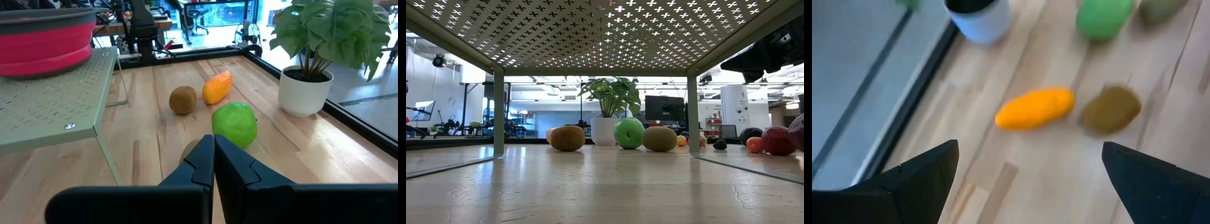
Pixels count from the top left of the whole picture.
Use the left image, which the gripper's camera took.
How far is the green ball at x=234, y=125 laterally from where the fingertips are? Right: 4.6 centimeters.
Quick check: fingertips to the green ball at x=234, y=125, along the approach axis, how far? 18.5 centimeters.
